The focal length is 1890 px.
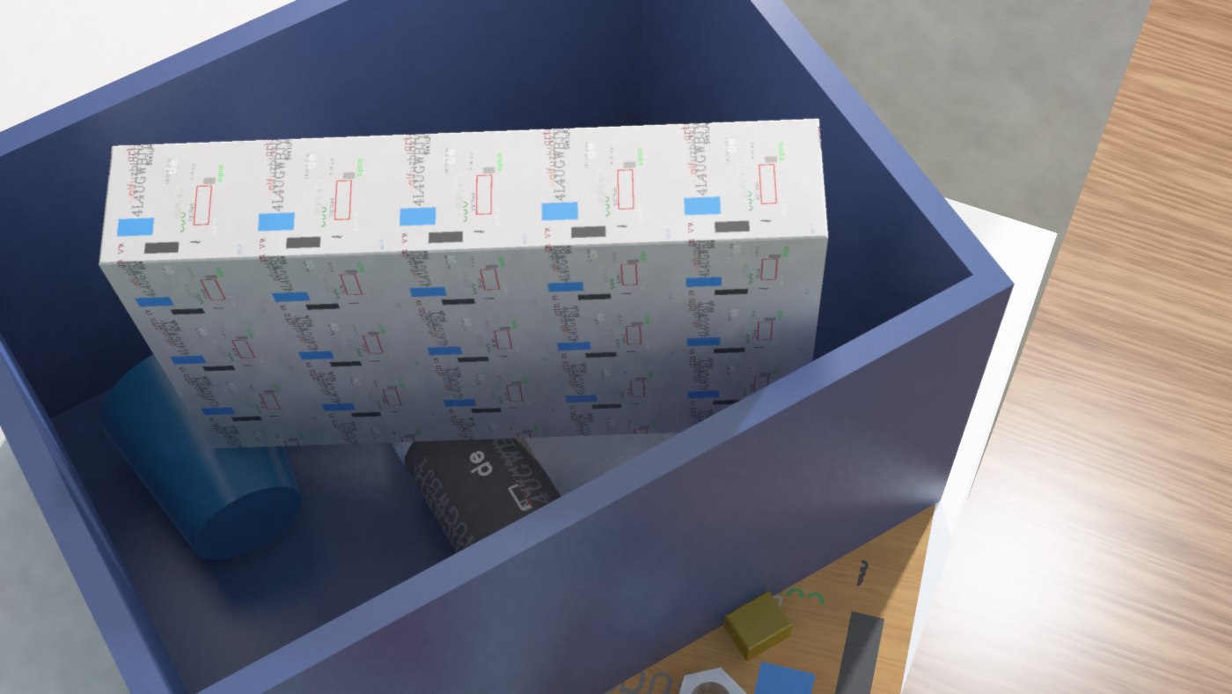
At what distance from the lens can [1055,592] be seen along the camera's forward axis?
1833mm

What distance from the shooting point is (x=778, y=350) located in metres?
0.840

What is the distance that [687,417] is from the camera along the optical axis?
90.6cm

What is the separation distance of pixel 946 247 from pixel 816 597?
23.3 cm

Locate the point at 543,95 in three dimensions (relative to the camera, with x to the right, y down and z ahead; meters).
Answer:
(-0.040, -0.138, 1.036)

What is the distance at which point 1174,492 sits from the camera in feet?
6.184

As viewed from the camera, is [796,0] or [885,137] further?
[796,0]

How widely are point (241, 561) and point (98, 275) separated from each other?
0.165 meters

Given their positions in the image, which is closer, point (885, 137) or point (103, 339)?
point (885, 137)

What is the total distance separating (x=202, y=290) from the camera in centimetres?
77.7

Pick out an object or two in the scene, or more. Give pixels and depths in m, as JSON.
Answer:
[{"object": "block", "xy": [758, 625], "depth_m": 0.948}, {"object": "cup", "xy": [195, 474], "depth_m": 0.928}]

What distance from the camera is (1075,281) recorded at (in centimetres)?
200.8

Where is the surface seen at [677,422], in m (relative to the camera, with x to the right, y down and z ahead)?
(0.030, 0.036, 0.912)

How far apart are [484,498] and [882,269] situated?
22.5 cm

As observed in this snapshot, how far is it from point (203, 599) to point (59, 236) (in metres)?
0.201

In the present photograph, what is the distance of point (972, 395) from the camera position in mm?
895

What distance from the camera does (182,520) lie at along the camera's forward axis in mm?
934

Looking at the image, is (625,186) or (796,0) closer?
(625,186)
